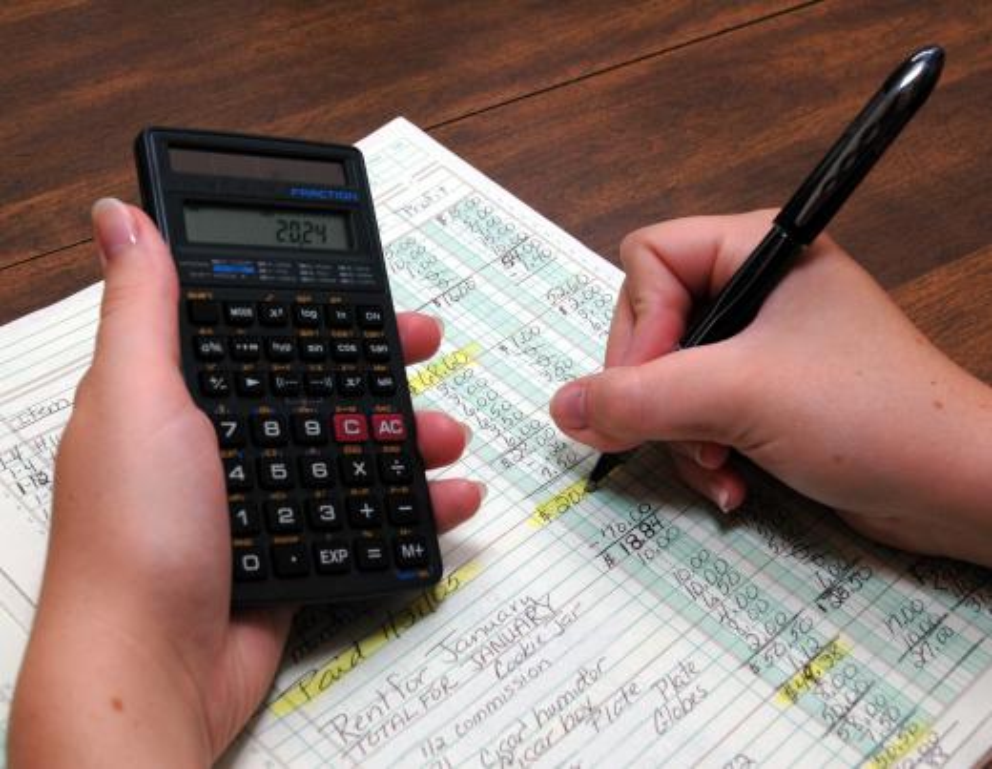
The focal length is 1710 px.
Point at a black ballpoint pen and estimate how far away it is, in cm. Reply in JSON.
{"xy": [809, 207], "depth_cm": 45.5}
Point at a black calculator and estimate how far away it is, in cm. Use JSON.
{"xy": [292, 361], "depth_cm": 46.0}
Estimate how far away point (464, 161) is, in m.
0.570
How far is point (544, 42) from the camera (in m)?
0.624
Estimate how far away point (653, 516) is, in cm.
47.7
